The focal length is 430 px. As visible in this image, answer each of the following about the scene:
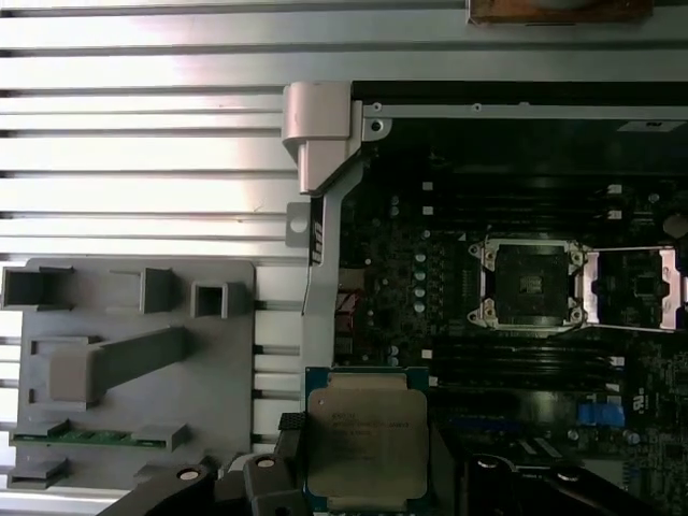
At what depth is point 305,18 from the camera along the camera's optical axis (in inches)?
15.62

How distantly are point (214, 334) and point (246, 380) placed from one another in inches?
1.95

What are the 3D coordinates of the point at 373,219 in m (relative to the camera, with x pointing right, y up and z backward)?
(0.026, 0.036, -0.359)

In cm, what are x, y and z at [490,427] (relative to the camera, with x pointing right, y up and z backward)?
(11.8, -13.0, -33.5)

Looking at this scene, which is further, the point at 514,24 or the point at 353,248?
the point at 514,24

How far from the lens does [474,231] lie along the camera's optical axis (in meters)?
0.35

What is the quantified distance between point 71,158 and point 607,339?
50.6 centimetres

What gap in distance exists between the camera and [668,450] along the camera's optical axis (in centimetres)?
33.7

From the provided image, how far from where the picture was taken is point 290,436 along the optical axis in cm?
13.3

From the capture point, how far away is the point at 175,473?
0.10 metres

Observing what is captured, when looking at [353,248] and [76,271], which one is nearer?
[353,248]

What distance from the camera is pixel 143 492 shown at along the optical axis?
3.62 inches

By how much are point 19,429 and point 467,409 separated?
1.253 ft

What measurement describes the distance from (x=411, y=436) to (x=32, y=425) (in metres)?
0.39

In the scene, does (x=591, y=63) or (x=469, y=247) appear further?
(x=591, y=63)

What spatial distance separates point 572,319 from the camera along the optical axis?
1.123ft

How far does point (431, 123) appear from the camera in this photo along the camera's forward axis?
0.734 feet
